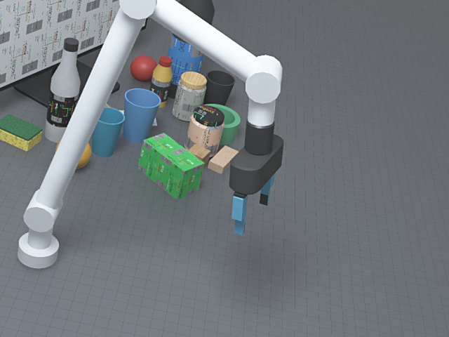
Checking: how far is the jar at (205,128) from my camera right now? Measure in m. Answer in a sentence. That's 1.85 m.
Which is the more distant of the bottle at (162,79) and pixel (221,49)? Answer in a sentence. The bottle at (162,79) lies farther out.
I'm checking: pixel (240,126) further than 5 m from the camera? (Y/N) N
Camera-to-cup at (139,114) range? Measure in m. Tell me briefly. 1.84 m.
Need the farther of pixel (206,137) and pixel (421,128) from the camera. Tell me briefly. pixel (421,128)
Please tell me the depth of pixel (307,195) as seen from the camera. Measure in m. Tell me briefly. Approximately 1.88 m.
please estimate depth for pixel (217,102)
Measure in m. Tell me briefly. Approximately 2.06 m.
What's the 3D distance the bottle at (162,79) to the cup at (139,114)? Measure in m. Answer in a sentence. It's about 0.19 m.
